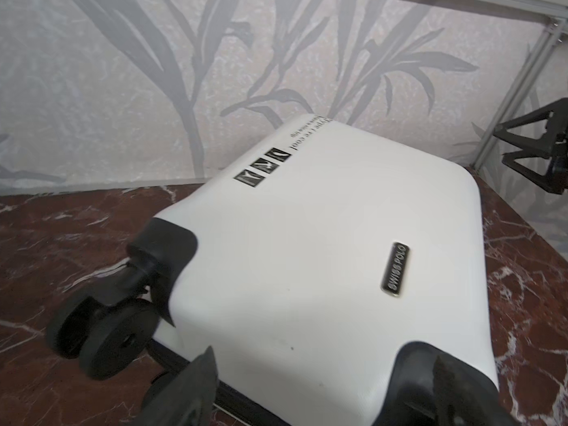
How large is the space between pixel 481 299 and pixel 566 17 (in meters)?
0.732

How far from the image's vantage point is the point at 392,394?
159mm

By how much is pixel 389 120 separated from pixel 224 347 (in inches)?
25.18

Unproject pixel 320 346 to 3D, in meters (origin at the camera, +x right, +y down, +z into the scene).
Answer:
(0.024, 0.080, 0.174)

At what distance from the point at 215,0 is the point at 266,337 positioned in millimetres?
495

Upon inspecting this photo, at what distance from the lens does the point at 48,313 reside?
0.422 meters

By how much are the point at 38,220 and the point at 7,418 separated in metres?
0.299

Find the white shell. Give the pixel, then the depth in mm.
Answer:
[315,246], 235 mm

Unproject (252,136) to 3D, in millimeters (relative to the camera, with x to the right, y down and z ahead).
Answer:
(-66, -159, 627)

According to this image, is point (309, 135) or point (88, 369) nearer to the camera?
point (88, 369)

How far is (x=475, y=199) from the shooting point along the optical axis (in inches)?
12.08

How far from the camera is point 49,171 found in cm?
59.8

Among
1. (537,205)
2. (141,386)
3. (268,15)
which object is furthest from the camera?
(537,205)

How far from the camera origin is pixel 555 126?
27.2cm

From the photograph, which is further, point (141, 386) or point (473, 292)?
point (141, 386)

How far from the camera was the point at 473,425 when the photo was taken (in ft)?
0.205

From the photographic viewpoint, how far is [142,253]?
0.792ft

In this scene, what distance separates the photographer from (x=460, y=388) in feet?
0.225
